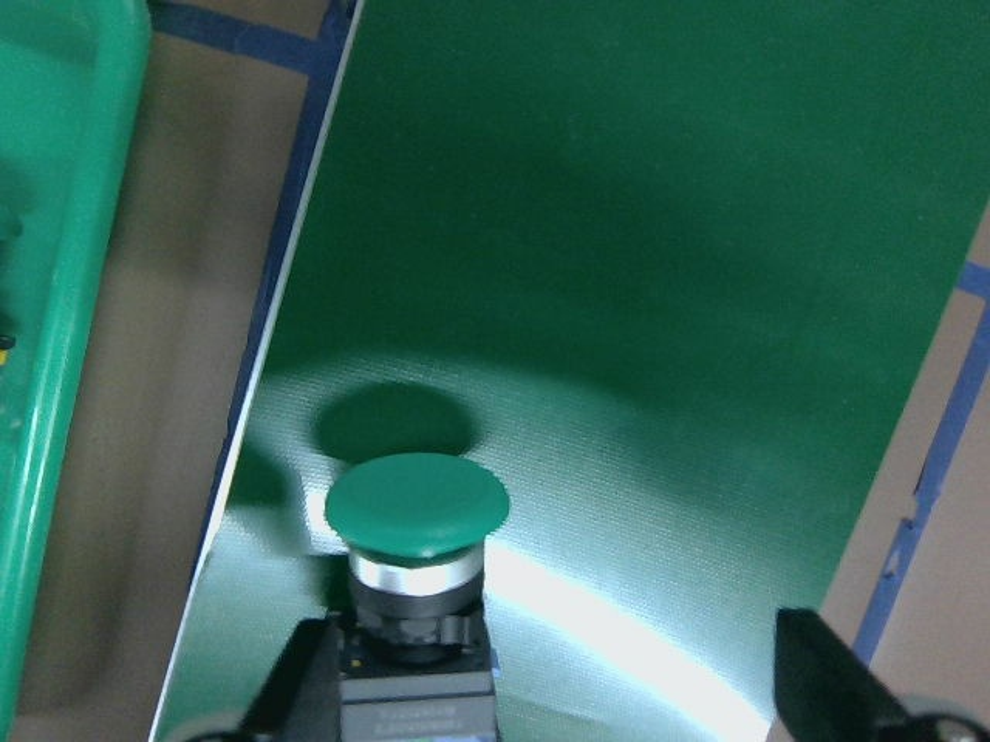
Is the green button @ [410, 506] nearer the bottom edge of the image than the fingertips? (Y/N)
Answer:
N
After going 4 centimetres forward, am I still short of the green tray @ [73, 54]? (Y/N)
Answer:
Y
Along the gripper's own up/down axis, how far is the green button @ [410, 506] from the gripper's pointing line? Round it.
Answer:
Up by 3 centimetres
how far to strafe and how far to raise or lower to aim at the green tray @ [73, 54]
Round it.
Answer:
Left by 13 centimetres, up by 14 centimetres
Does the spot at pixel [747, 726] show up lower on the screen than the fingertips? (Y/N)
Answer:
Y
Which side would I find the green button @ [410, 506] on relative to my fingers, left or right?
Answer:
Left
